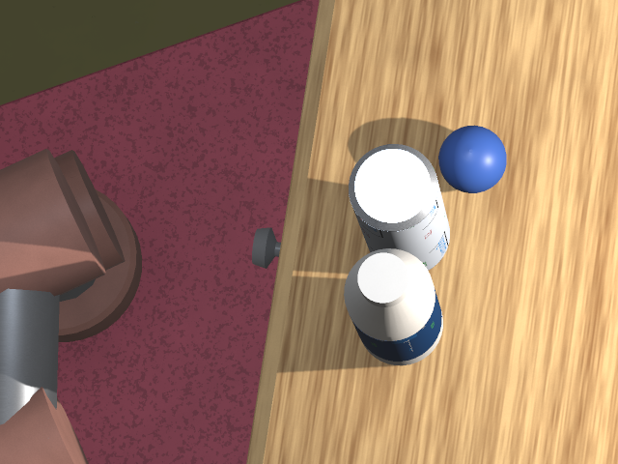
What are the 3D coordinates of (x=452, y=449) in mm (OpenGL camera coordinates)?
(89, -135, -1811)

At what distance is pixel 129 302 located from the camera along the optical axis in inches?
86.62

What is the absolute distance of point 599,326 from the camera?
5.966 ft

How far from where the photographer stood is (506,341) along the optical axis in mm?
1822

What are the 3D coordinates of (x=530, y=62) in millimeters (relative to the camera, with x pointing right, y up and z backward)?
(142, 108, -1861)

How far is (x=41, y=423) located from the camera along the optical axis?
1.836 metres

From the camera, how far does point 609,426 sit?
180.4 cm

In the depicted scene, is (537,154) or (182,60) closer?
(537,154)

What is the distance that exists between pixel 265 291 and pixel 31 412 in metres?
0.391

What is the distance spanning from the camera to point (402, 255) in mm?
1733

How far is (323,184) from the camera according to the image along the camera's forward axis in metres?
1.858

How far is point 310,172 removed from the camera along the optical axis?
73.23 inches

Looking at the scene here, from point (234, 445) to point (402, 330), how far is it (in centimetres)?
47.1

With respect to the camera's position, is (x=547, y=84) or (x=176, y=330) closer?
(x=547, y=84)

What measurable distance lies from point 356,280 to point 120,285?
0.483 metres

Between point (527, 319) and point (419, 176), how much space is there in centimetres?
15.8

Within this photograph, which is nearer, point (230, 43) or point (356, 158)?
point (356, 158)
